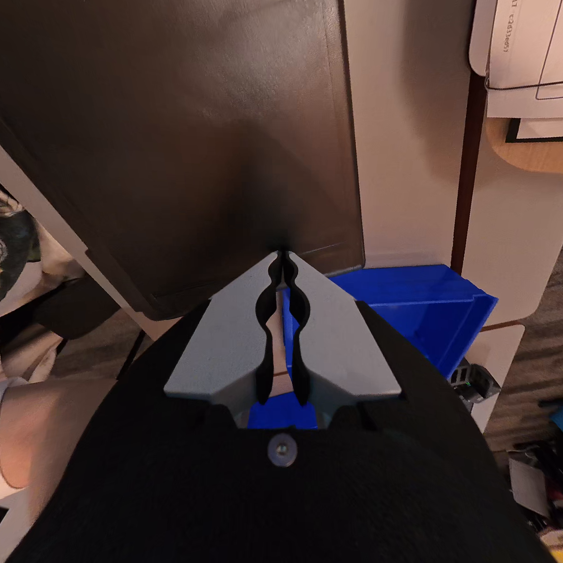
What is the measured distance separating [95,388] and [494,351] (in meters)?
0.775

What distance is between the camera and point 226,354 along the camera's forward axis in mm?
74

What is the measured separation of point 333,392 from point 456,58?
0.376 m

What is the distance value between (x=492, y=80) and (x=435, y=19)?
0.385 feet

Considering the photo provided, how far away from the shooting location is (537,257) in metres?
0.430

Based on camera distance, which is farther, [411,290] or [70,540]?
[411,290]

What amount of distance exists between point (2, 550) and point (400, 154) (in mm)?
1068

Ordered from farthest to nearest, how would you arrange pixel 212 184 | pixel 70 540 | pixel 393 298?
pixel 393 298 → pixel 212 184 → pixel 70 540

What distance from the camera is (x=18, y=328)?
1.587ft

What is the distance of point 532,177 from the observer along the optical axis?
345 mm

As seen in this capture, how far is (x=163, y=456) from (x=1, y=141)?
15.5 cm

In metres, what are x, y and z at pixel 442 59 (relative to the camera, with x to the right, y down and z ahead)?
(0.173, -0.239, 0.263)

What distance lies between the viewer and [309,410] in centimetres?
62.2

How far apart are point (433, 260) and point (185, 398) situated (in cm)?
46.2

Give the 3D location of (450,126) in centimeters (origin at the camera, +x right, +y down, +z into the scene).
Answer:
(20.7, -19.1, 30.2)

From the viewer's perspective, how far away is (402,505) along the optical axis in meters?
0.044

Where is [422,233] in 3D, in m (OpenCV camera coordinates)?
(0.222, -0.076, 0.393)

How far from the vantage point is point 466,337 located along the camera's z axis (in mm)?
404

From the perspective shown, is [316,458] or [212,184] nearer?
[316,458]

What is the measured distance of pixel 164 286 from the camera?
0.165 metres

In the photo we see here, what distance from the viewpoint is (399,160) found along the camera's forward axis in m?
0.325

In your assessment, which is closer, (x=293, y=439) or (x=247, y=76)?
(x=293, y=439)

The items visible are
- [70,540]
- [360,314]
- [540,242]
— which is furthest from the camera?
[540,242]
